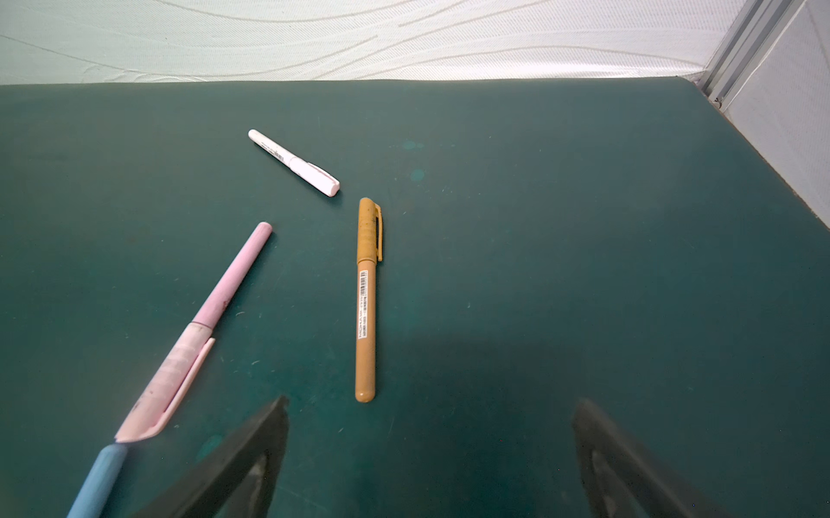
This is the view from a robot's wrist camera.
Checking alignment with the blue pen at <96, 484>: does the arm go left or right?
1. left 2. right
1

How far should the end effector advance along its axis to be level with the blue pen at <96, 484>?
1.5 cm

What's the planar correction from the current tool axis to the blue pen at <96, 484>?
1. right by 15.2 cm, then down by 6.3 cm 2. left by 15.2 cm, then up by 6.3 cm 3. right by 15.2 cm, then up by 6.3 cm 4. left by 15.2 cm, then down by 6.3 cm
4

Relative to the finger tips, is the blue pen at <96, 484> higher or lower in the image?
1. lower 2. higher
1

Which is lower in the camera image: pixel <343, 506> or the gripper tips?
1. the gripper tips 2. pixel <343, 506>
2

